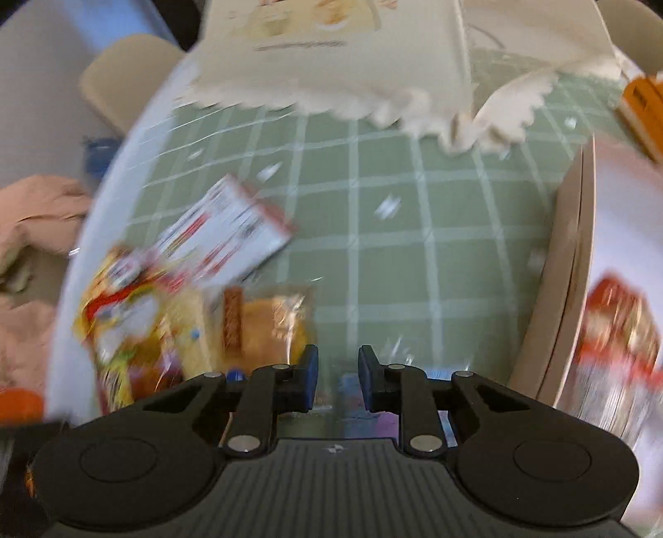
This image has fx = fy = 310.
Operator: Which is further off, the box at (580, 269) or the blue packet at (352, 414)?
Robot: The blue packet is further.
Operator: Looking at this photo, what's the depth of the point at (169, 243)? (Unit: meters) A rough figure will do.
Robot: I'd say 0.21 meters.
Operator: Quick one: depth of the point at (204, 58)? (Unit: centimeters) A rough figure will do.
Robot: Roughly 31 centimeters.
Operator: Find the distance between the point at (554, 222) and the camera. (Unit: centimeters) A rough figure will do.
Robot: 17 centimeters, roughly.
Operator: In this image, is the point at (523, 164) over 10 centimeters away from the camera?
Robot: Yes
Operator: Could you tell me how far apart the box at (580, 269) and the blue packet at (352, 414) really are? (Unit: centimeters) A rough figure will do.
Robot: About 14 centimeters, straight-line.
